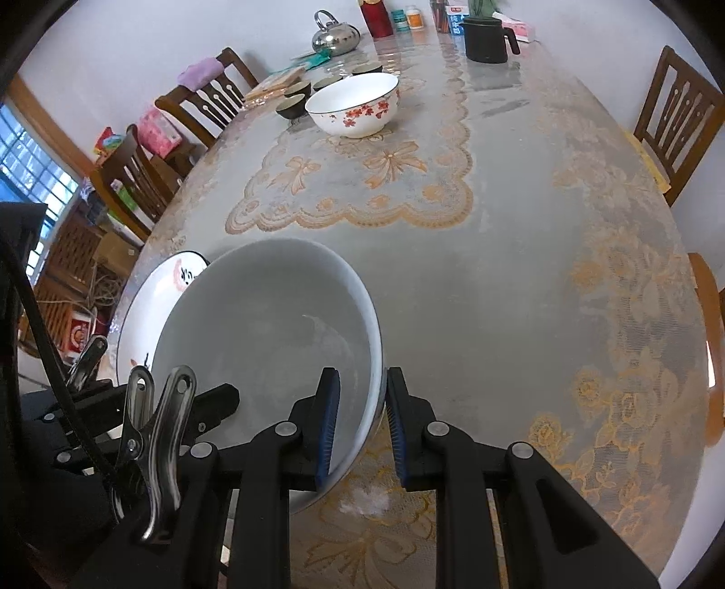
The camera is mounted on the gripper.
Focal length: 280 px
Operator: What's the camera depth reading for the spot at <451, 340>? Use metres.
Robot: 0.189 m
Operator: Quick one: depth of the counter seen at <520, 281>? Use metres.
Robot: 0.190 m
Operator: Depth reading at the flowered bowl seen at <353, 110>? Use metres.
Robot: 0.256 m
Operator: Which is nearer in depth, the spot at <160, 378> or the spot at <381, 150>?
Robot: the spot at <160, 378>
